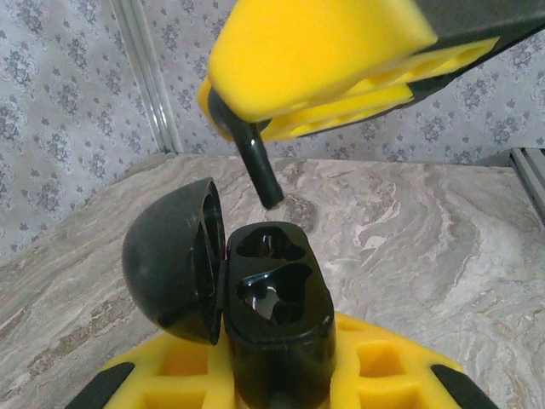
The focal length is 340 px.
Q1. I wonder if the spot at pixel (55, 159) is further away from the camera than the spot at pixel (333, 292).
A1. Yes

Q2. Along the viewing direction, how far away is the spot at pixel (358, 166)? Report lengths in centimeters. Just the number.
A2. 59.9

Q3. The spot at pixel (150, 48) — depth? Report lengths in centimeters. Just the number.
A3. 70.8

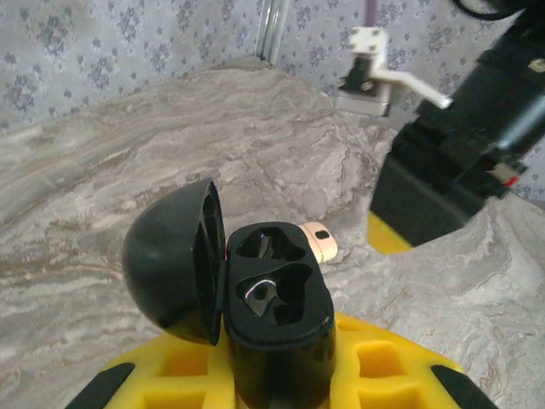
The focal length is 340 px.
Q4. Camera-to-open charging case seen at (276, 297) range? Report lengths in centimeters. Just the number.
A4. 7.2

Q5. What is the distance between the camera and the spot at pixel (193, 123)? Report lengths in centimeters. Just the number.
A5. 53.7

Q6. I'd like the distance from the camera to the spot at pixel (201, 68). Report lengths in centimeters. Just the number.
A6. 69.8

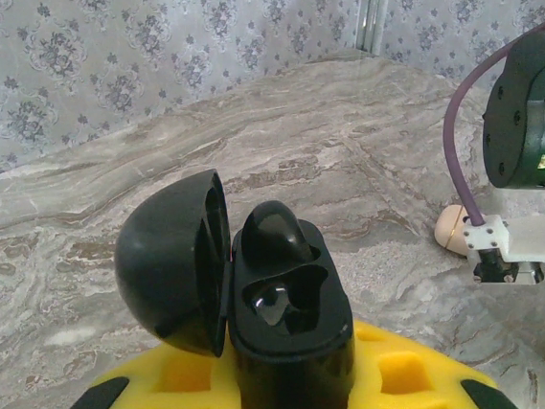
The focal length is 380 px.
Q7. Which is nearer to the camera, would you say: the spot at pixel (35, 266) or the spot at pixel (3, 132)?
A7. spot at pixel (35, 266)

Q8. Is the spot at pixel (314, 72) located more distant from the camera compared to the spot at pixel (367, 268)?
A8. Yes

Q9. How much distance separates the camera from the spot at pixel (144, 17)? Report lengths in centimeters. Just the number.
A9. 48.5

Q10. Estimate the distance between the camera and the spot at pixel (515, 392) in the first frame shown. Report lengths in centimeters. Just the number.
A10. 26.1

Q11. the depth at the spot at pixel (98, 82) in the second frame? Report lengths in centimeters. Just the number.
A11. 52.1

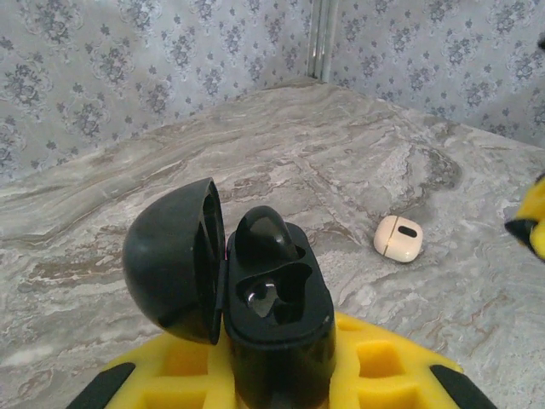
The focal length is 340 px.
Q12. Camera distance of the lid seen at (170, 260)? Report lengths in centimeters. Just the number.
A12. 5.5

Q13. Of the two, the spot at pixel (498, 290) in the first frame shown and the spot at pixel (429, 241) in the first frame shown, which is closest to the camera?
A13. spot at pixel (498, 290) in the first frame shown

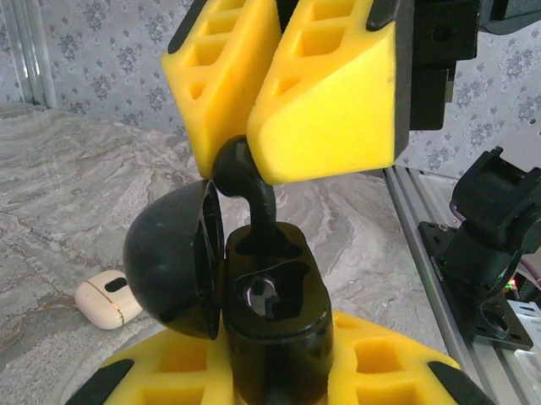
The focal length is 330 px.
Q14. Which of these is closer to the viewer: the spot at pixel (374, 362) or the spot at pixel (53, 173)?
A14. spot at pixel (374, 362)

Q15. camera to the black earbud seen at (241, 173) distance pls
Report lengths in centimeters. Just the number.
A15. 7.2

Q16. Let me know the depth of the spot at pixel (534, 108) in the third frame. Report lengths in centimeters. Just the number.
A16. 15.0

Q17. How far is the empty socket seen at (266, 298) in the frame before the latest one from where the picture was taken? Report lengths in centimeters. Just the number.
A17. 7.1

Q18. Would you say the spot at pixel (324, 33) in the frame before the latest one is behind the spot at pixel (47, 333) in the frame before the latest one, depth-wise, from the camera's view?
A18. Yes

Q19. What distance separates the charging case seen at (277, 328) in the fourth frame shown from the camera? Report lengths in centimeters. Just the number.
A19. 5.7

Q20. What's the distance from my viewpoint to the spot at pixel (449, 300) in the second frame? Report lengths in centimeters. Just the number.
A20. 40.2

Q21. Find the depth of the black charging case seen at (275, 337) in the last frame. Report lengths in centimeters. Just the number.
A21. 5.3

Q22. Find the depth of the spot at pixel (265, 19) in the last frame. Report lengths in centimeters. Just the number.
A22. 9.4

